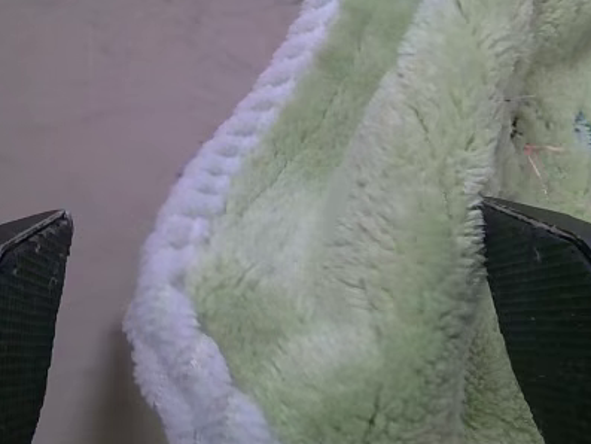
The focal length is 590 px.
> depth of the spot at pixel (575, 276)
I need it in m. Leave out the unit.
0.079
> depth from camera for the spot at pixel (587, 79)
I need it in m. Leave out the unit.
0.138
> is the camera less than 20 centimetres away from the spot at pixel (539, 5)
Yep.
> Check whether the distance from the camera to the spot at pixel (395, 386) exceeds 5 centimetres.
Yep.
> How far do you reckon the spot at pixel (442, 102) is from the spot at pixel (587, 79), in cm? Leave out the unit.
5.4
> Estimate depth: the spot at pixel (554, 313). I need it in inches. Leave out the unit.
3.3
